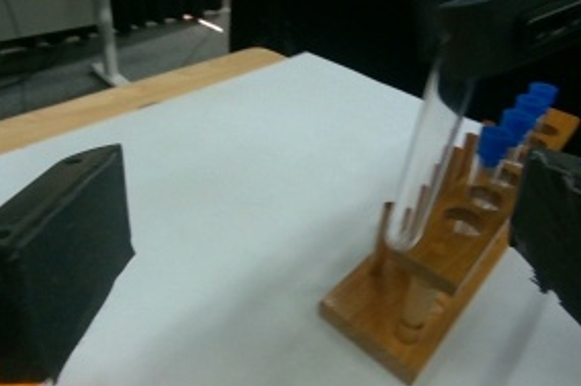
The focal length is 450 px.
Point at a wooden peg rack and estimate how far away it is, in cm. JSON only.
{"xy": [393, 305], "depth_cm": 27.5}
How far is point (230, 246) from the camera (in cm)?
32.5
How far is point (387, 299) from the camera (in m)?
0.28
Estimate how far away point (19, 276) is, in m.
0.06
